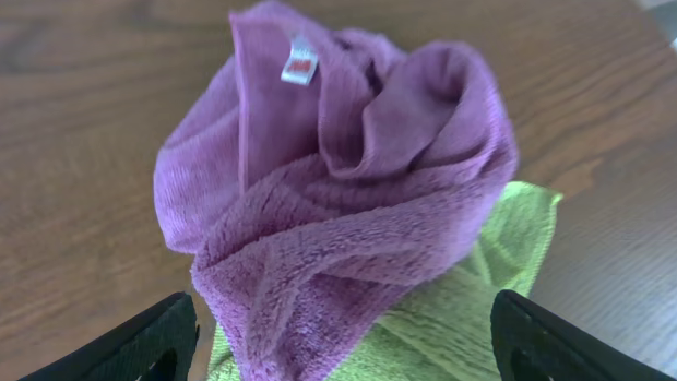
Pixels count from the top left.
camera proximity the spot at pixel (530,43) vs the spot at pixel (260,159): The spot at pixel (260,159)
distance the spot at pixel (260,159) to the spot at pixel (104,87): 6 in
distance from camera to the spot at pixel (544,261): 10 in
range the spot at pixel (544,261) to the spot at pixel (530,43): 8 in
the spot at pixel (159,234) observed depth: 9 in
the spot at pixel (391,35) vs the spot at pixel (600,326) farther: The spot at pixel (391,35)
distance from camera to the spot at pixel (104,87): 10 in
